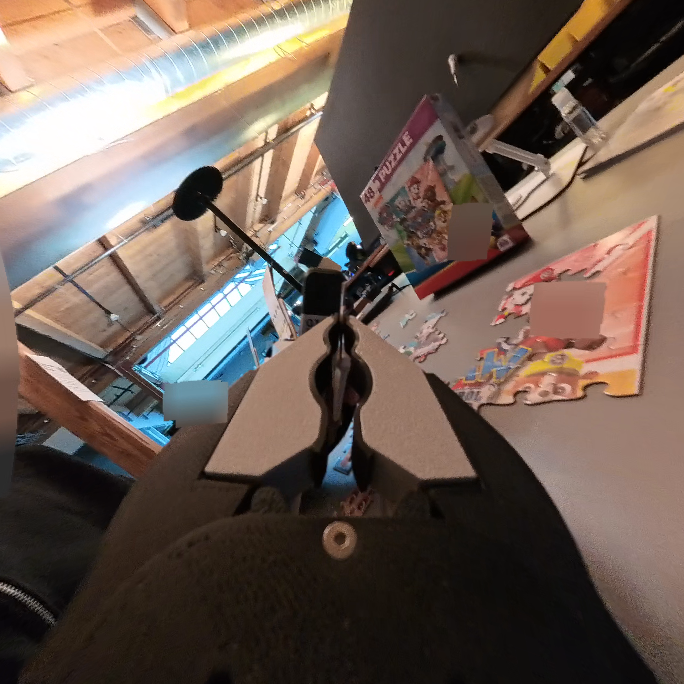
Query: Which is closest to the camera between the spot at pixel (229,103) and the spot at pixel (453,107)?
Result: spot at pixel (453,107)
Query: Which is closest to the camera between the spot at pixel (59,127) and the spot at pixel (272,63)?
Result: spot at pixel (59,127)
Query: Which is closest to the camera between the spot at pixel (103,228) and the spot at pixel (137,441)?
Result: spot at pixel (137,441)
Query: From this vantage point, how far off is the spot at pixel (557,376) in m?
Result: 0.18
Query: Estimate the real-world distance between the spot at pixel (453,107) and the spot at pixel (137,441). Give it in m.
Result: 2.02
